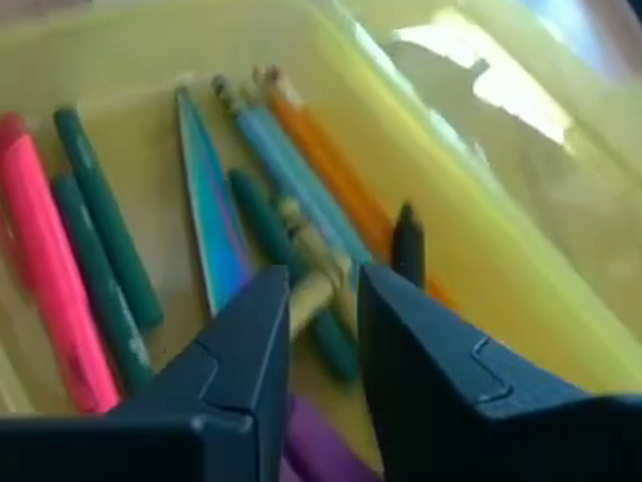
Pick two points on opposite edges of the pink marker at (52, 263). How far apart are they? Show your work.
Actual span ≈ 1.5 cm
Edges: (20, 275), (74, 256)
Span in the image = √((74 - 20)² + (275 - 256)²) = 57 px
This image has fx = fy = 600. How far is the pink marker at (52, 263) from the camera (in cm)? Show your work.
Depth = focal length · actual span / span in the image = 600 · 1.5 / 57 = 15.8 cm
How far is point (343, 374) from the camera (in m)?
0.166
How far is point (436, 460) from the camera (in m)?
0.066
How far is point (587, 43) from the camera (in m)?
0.332
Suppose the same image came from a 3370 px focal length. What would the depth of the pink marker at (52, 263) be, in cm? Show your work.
Depth = focal length · actual span / span in the image = 3370 · 1.5 / 57 = 88.7 cm
